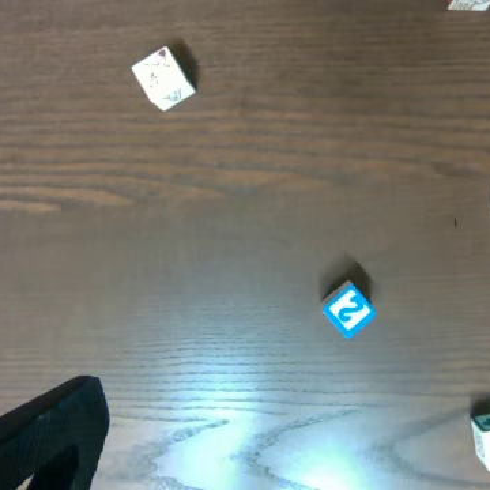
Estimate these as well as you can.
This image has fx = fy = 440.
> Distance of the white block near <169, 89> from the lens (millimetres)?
Somewhere near 322 millimetres.
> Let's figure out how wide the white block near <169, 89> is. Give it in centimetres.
3.0 centimetres wide.
